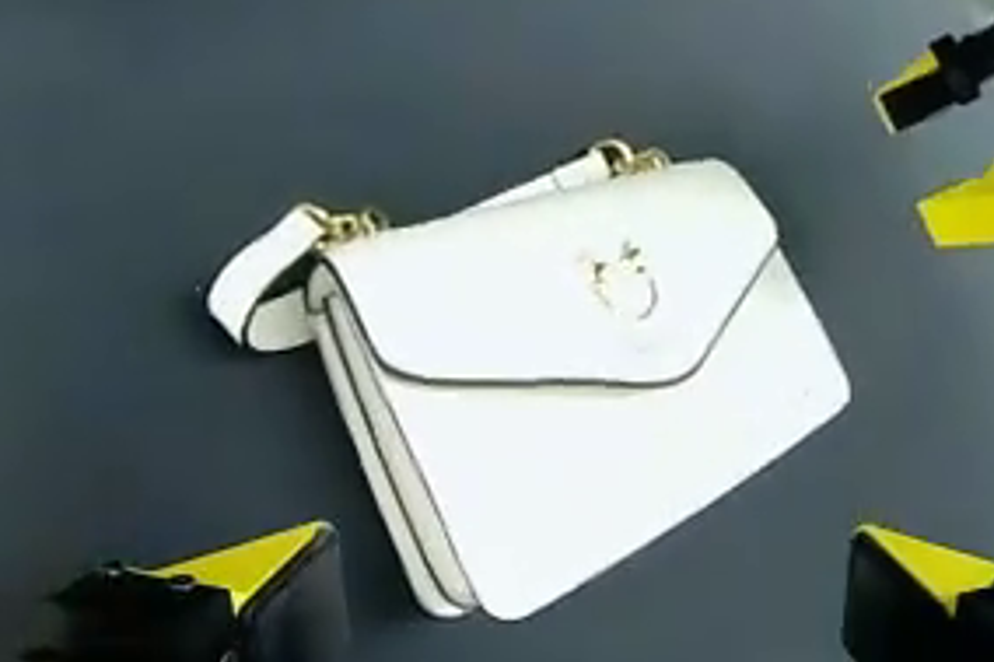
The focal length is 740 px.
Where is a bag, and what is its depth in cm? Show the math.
Pixel: (579, 359)
Edges: (455, 213), (672, 527)
Apparent size = √((672 - 455)² + (527 - 213)²) = 382 px
Real size ≈ 13.7 cm
Depth = focal length · real size / apparent size = 740 · 13.7 / 382 = 26.5 cm
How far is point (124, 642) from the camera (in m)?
0.06
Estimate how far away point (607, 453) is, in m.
0.25
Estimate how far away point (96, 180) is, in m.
0.24
